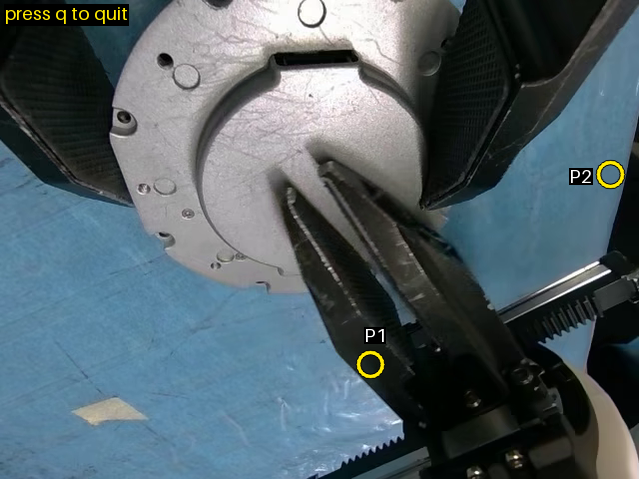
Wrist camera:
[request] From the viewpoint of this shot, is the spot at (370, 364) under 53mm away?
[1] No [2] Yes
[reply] 1
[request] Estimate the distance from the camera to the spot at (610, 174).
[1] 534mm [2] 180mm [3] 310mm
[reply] 2
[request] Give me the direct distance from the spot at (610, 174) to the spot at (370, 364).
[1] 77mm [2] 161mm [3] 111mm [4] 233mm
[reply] 2
